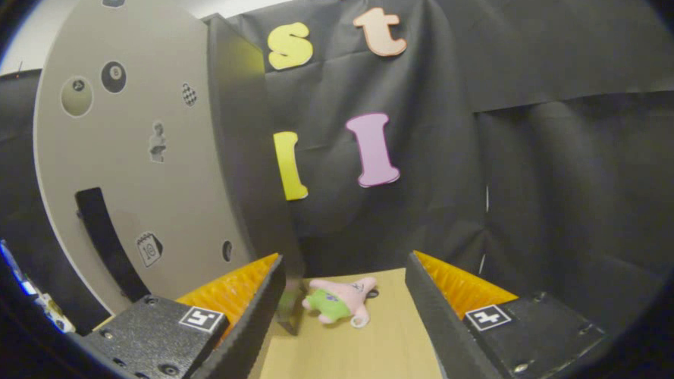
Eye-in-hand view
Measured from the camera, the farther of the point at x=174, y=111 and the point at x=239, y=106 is the point at x=239, y=106.
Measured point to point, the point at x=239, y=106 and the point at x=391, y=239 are 811 mm apart.
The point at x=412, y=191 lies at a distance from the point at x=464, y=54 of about 646 mm.
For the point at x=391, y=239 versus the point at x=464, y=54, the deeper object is the point at x=391, y=239.
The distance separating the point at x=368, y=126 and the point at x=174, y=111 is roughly 711 mm.
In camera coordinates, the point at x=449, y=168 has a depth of 866 mm.
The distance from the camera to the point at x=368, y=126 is 880 mm.
